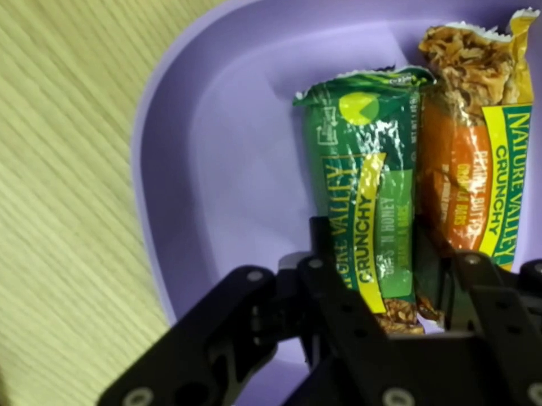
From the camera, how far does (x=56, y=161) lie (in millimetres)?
171

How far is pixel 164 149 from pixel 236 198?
1.52 inches

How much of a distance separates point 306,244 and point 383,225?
0.04 meters

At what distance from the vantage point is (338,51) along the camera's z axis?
0.544 feet

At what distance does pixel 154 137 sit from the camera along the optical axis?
14.8 cm

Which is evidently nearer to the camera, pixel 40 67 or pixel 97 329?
pixel 40 67

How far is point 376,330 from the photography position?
8.7 centimetres

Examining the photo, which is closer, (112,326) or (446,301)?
(446,301)

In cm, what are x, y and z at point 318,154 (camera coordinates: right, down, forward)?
(1.8, -1.8, 15.0)

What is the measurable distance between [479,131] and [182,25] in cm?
11.9

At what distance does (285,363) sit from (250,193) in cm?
8.7

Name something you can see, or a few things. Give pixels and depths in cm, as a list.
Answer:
- orange granola bar [463,170]: 15.0 cm
- purple tray [235,129]: 17.2 cm
- green granola bar [362,141]: 14.5 cm

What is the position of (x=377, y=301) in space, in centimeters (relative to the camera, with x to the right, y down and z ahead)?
(4.3, 4.0, 16.4)

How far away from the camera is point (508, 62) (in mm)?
146

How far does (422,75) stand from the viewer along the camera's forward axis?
14.9 cm

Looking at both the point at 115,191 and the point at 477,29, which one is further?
the point at 115,191

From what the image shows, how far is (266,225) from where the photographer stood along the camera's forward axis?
18.4cm

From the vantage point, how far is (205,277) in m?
0.18
